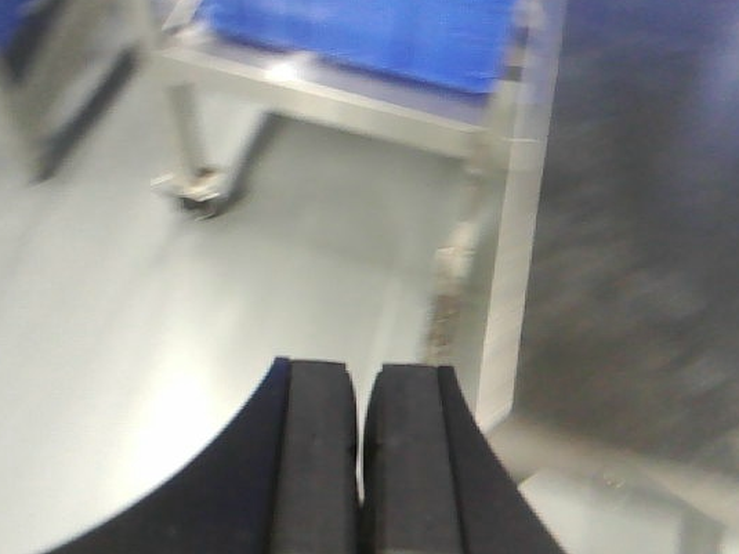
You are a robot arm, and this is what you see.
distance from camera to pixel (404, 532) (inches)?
The camera is 3.2in from pixel (404, 532).
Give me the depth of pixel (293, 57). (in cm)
99.3cm from the camera.
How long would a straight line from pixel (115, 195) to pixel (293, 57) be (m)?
Just about 0.469m.
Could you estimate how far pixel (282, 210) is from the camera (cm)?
It's 124.6cm away.
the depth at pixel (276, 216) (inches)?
Roughly 48.8in.
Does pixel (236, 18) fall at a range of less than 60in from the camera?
yes
